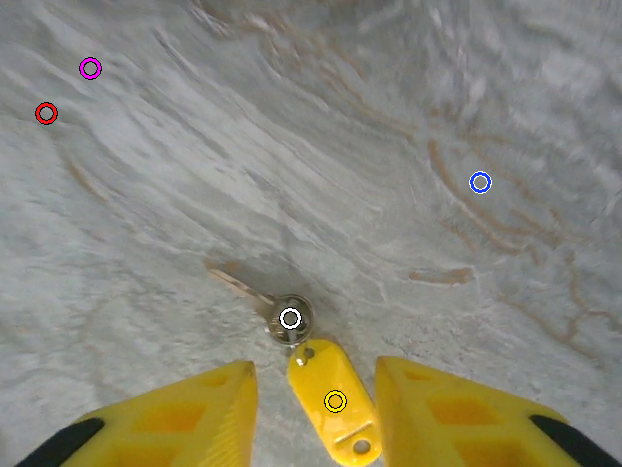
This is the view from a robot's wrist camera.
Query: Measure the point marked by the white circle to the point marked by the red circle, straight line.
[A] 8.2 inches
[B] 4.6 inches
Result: B
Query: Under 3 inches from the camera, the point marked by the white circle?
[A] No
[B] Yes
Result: A
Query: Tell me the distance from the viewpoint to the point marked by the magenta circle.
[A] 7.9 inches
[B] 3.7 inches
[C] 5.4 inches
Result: C
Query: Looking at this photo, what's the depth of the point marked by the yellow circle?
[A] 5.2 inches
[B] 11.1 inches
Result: A
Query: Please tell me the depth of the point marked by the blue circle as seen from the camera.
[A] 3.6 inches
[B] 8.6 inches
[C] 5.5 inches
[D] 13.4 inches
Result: C
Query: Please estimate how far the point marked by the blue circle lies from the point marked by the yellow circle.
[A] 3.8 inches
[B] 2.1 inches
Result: A
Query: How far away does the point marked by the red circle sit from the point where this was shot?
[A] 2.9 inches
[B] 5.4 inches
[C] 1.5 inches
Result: B
